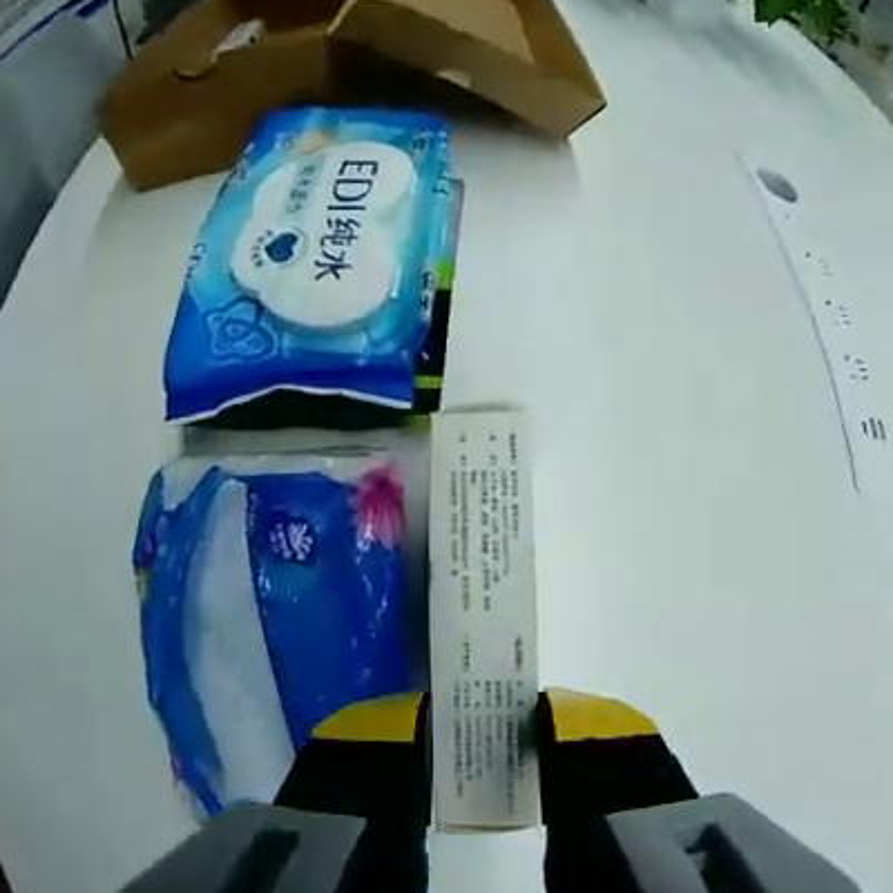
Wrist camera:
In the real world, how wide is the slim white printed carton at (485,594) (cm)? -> 3 cm.
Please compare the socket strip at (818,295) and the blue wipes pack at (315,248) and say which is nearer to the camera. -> The blue wipes pack.
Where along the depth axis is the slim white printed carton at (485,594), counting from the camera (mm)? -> 124 mm.
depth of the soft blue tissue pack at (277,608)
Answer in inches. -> 4 in.
